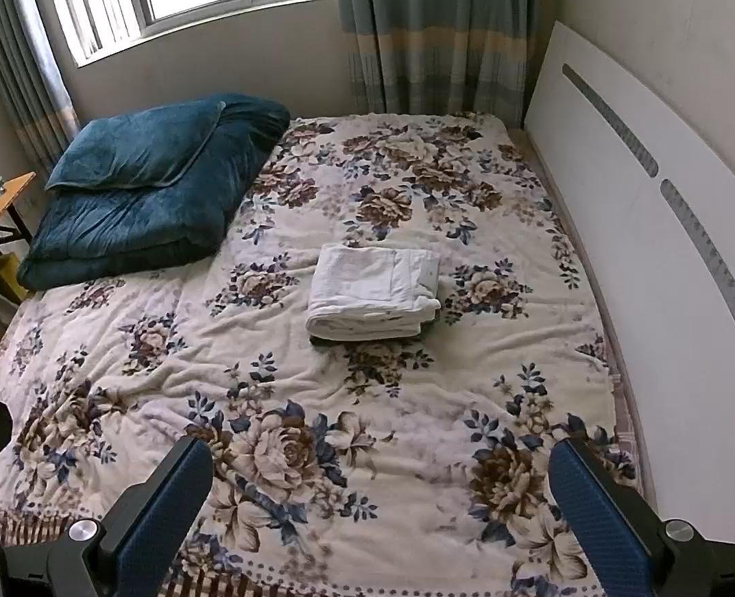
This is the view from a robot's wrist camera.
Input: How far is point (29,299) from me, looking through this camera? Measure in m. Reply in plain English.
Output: The depth of point (29,299) is 1.20 m.
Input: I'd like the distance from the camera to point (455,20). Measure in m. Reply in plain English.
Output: From the viewpoint of this photo, point (455,20) is 1.40 m away.
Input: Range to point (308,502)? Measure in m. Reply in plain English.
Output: Relative to the camera, point (308,502) sits at a depth of 0.70 m.
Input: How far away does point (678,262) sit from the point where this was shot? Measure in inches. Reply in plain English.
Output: From the viewpoint of this photo, point (678,262) is 27 in away.
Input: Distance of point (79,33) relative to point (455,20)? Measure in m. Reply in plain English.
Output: The direct distance between point (455,20) and point (79,33) works out to 1.96 m.
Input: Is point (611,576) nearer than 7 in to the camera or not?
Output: Yes
